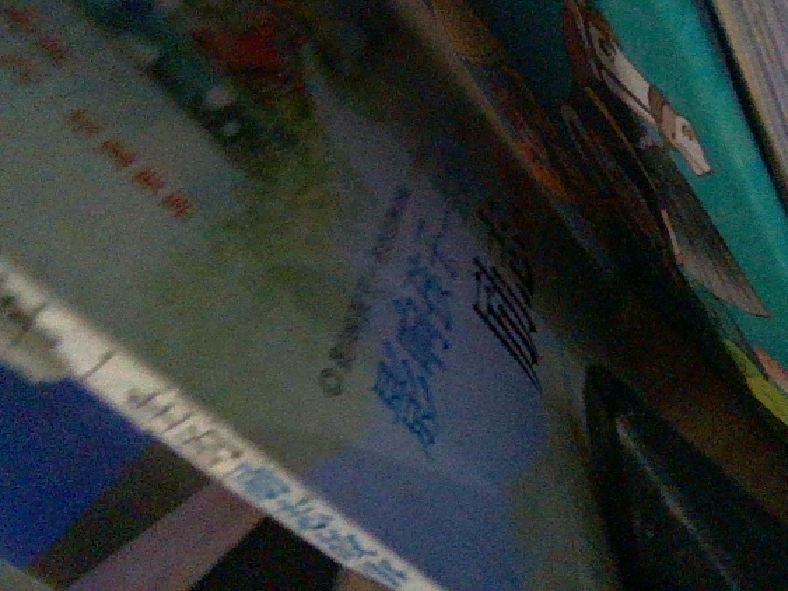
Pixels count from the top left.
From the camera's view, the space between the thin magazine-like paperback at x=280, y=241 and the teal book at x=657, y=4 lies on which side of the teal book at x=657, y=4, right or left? left
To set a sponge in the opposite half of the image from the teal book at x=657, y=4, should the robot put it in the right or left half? left
